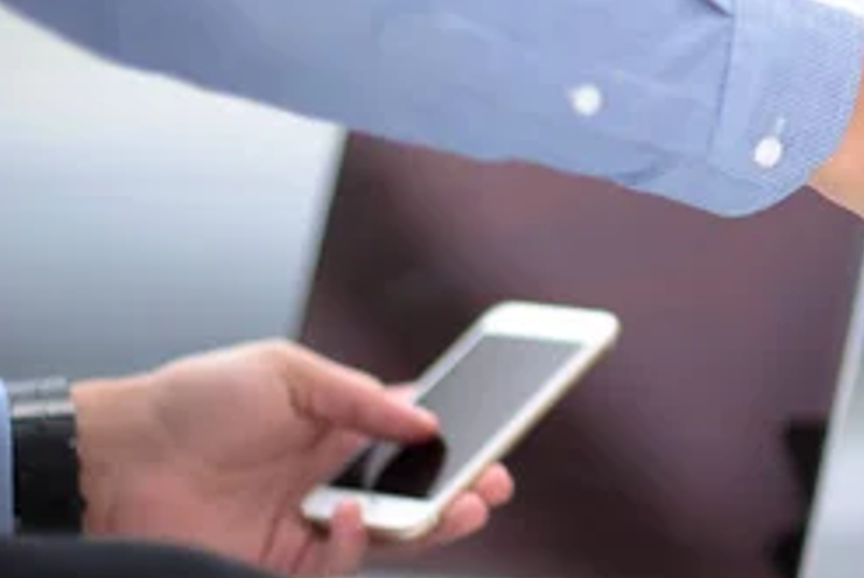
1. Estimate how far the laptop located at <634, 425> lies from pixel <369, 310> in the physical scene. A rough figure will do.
In the real scene, pixel <369, 310> and the laptop located at <634, 425> are separated by 16 cm, point to point.
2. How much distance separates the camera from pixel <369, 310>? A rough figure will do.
The camera is separated from pixel <369, 310> by 173 cm.
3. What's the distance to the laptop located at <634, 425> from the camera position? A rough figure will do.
The camera is separated from the laptop located at <634, 425> by 165 cm.
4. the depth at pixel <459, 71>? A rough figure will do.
Looking through the camera, pixel <459, 71> is about 125 cm away.
